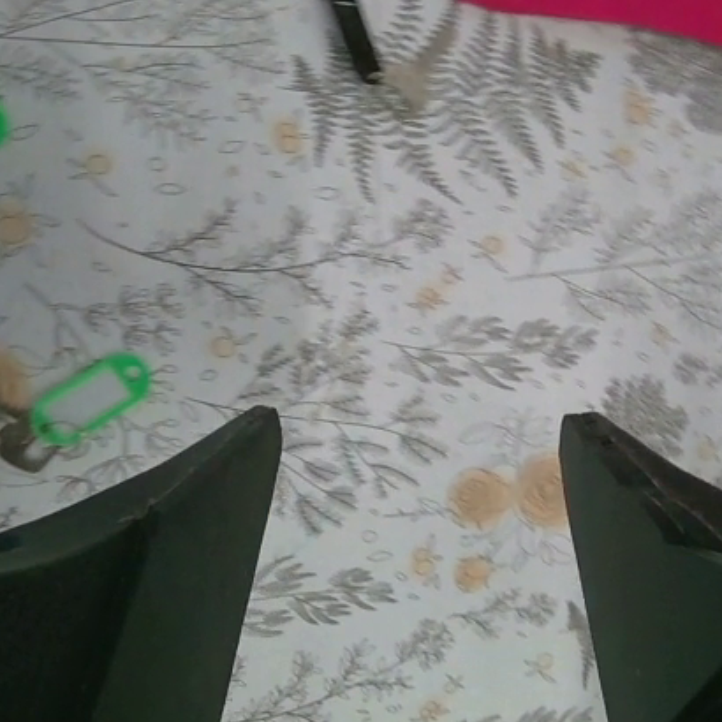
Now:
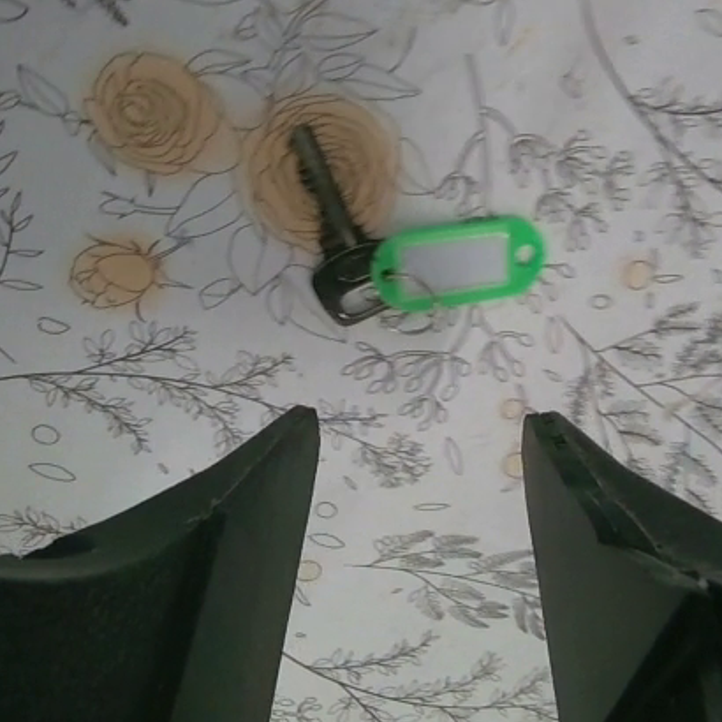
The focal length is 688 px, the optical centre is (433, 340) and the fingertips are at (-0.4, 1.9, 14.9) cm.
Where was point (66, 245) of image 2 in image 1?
out of view
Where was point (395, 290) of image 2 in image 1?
[56, 434]
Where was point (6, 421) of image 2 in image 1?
out of view
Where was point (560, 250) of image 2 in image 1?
[158, 358]
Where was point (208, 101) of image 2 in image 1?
out of view
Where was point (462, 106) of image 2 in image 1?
[38, 311]
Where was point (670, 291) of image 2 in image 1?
[254, 346]
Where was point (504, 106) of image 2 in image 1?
[65, 298]
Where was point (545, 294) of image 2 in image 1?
[165, 389]
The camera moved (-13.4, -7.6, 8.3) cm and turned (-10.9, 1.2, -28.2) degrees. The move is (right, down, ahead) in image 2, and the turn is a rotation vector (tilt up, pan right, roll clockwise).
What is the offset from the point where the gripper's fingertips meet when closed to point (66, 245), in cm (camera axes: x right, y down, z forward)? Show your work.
Match in image 1: out of view, so can't triangulate
Estimated depth ≈ 16.1 cm
Right of the camera = (x - centre x) * depth / focal length = (66 - 433) * 16.1 / 688 = -8.6 cm
Down from the camera = (y - centre y) * depth / focal length = (245 - 340) * 16.1 / 688 = -2.2 cm
From the fingertips = (right, down, depth) - fingertips = (-8.6, -2.2, 16.1) - (-0.4, 1.9, 14.9) = (-8.2, -4.1, 1.2) cm
Between the fingers? no
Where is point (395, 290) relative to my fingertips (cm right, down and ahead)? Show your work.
Match in image 1: (56, 434)
Lens distortion: small
Corrected for the turn = (56, 434) rotated by (10.9, -1.2, 28.2) degrees = (63, 110)
Shift in x = 63 - 395 = -332 px
Pixels from centre = 63 - 433 = -370 px
Depth = (focal length * move right - pixels from centre * move ahead) / shift = (688 * (-13.4) - (-370) * 8.3) / (-332) = (-9219.2 - (-3071)) / (-332) = -6148.2 / (-332) = 18.5 cm
Right of the camera = (x - centre x) * depth / focal length = (395 - 433) * 18.5 / 688 = -1.0 cm
Down from the camera = (y - centre y) * depth / focal length = (290 - 340) * 18.5 / 688 = -1.3 cm
From the fingertips = (right, down, depth) - fingertips = (-1.0, -1.3, 18.5) - (-0.4, 1.9, 14.9) = (-0.6, -3.2, 3.6) cm
Between the fingers? no
